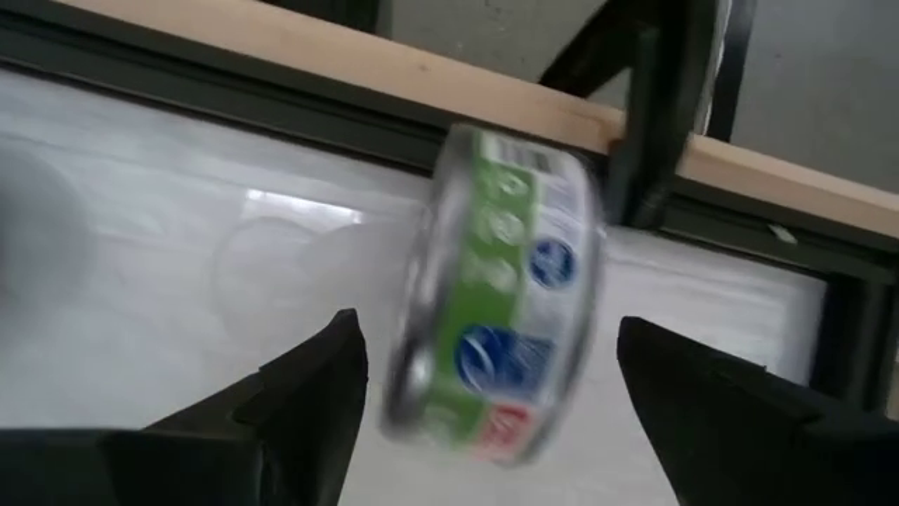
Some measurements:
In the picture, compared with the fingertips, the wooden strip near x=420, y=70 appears higher.
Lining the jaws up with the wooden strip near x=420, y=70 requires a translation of 2.2 centimetres left and 6.0 centimetres up.
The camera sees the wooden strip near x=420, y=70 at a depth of 15.6 centimetres.
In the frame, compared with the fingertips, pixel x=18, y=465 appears lower.
